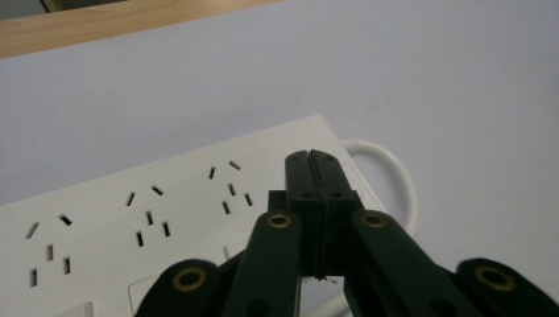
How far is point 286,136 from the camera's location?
18.4 cm

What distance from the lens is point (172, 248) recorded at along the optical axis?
0.137 meters

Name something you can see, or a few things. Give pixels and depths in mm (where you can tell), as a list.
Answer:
- power strip (131,218): 144 mm
- white cord (405,173)

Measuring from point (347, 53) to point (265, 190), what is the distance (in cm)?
18.7

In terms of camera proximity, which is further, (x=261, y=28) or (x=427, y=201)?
(x=261, y=28)

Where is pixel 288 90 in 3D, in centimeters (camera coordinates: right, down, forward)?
(0.7, -5.8, 24.3)

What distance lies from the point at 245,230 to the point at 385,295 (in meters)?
0.099

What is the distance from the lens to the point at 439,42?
309 millimetres

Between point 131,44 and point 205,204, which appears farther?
point 131,44

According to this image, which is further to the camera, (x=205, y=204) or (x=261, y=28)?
(x=261, y=28)

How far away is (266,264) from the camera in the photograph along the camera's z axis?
5.8 centimetres

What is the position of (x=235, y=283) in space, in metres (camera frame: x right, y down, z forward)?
(-0.008, 0.023, 0.053)

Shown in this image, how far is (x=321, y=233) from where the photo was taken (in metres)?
0.080

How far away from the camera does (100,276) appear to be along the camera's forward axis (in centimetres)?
12.8

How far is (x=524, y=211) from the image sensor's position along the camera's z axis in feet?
0.651

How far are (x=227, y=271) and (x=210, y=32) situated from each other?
0.267 meters

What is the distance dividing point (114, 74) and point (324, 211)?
0.757 ft

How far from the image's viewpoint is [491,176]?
8.40 inches
